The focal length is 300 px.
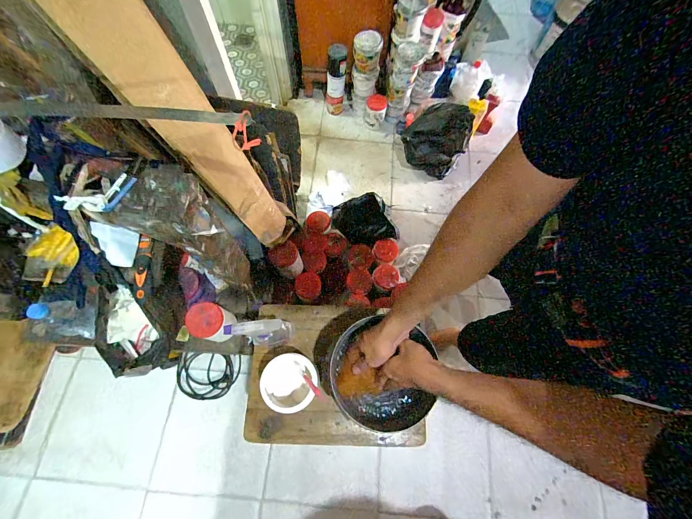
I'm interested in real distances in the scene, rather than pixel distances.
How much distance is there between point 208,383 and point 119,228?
0.792 metres

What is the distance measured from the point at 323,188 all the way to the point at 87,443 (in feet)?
4.415

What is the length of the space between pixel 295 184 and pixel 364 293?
1.678 ft

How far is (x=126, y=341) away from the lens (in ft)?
2.287

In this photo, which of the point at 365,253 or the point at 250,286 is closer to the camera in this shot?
the point at 250,286

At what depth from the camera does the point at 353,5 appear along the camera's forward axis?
127.9 centimetres

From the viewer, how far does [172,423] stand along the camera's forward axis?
1119 mm

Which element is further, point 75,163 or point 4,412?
point 4,412

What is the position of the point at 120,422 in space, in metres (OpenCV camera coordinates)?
(-0.821, 0.595, 1.088)

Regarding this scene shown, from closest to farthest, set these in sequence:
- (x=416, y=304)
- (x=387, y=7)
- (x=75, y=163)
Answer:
1. (x=416, y=304)
2. (x=75, y=163)
3. (x=387, y=7)

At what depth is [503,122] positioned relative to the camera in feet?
5.300

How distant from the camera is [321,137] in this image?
1.596m

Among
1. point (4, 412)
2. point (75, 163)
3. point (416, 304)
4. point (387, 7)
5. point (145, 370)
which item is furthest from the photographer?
point (387, 7)

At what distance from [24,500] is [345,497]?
4.186ft

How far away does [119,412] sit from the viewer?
3.613 feet

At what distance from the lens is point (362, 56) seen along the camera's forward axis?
1.347 metres

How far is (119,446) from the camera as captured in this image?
1058 millimetres

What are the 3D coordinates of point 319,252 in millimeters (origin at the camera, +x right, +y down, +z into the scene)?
(-109, -29, 1208)

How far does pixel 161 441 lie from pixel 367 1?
1.963 meters

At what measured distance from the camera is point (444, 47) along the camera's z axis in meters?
1.563

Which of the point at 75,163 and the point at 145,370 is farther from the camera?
the point at 145,370

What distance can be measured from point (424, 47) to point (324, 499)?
198.7 centimetres

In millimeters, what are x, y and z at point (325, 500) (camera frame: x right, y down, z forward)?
(-73, 858, 1064)
